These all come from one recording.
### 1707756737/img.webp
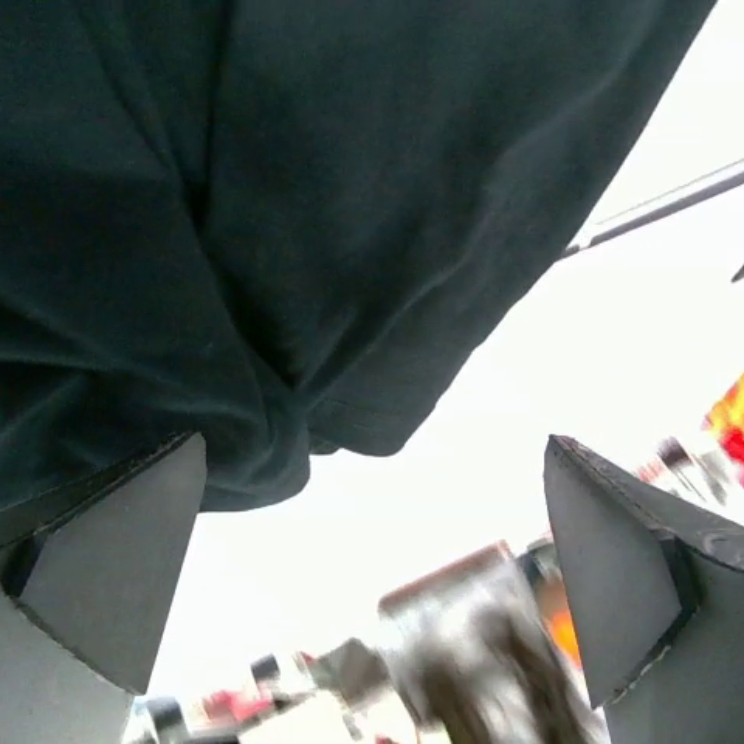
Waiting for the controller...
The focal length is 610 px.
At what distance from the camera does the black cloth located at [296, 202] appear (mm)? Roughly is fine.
158

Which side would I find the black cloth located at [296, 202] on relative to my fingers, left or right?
left

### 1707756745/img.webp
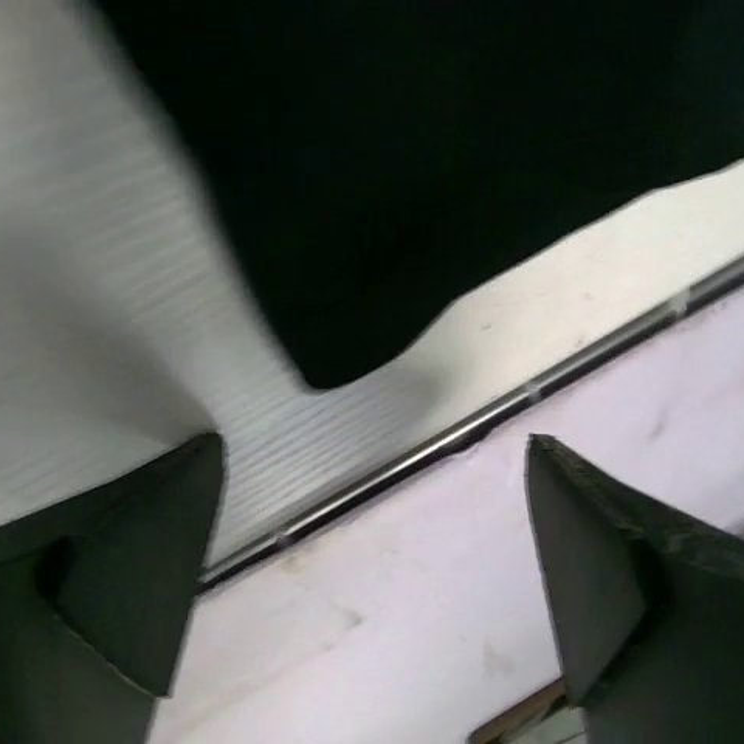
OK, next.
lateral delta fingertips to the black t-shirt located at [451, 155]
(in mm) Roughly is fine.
17 to the right

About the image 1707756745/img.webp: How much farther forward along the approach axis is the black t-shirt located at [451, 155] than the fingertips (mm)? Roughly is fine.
30

